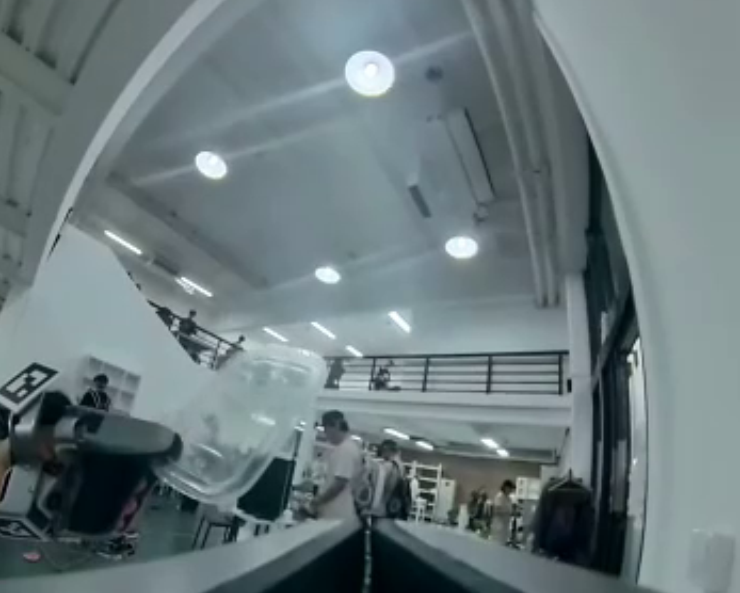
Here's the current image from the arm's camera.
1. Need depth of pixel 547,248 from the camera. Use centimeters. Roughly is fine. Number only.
468
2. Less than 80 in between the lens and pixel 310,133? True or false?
false
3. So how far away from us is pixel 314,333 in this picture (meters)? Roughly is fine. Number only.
8.19
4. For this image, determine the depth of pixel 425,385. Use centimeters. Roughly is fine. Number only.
620
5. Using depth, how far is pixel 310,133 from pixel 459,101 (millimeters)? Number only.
2236
